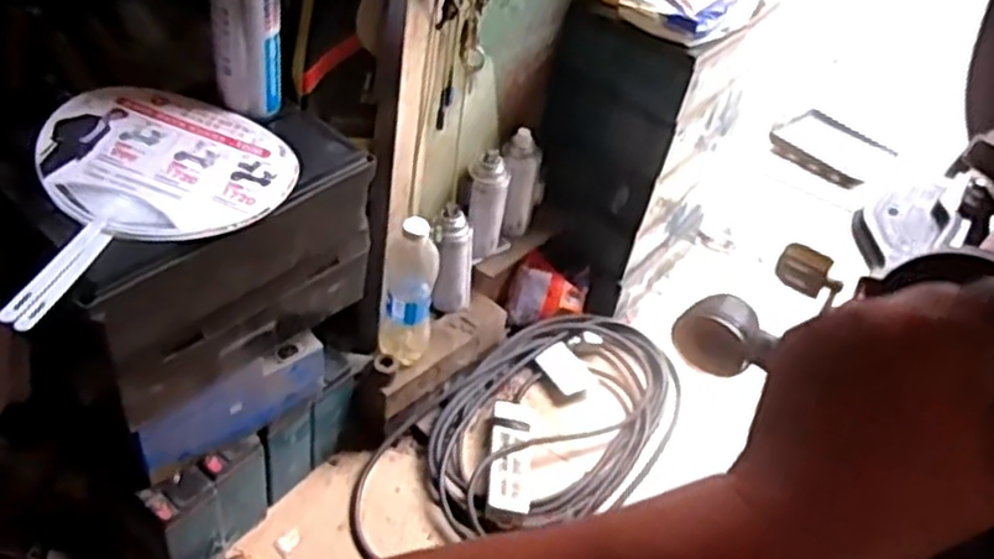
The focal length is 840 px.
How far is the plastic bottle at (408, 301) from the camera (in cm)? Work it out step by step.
Endpoints: (418, 217), (399, 369)
True span: about 19.6 cm
Apparent span = sqrt((418 - 399)^2 + (369 - 217)^2) = 153 px
Depth = focal length * true span / apparent span = 840 * 19.6 / 153 = 107.6 cm
